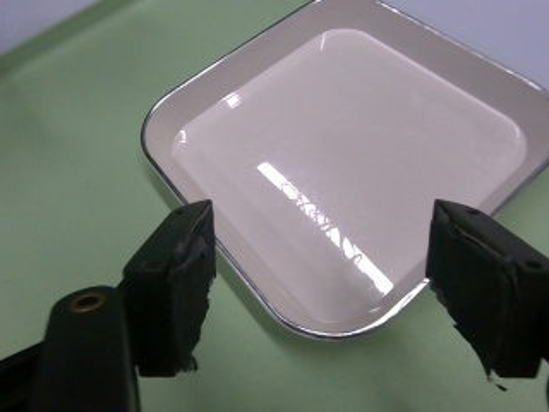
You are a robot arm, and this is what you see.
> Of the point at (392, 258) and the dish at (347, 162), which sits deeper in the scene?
The dish at (347, 162).
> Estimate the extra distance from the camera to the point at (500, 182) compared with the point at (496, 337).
88 mm.
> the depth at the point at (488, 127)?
171 mm.
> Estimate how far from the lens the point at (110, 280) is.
169 mm.
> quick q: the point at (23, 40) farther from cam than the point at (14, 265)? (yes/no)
Yes.
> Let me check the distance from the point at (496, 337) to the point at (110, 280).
153 mm.
